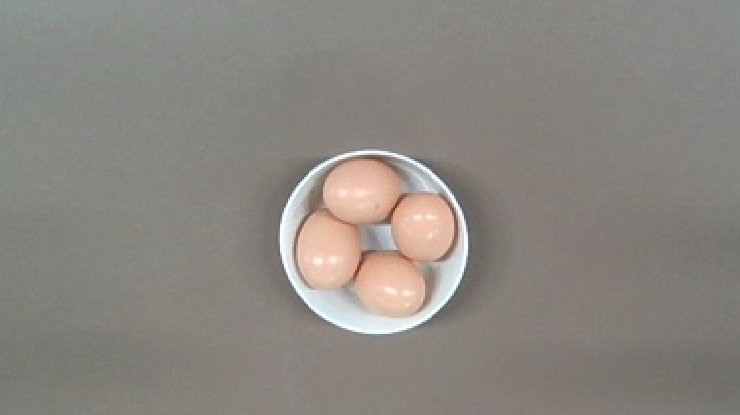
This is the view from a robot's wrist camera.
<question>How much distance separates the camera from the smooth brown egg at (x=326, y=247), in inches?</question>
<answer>About 19.2 inches from the camera.</answer>
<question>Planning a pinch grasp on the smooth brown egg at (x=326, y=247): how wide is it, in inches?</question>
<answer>About 1.6 inches across.</answer>
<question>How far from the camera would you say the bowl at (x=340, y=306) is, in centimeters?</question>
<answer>About 50.8 centimeters.</answer>
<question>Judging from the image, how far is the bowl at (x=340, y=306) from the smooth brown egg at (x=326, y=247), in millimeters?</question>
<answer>43 millimeters or so.</answer>
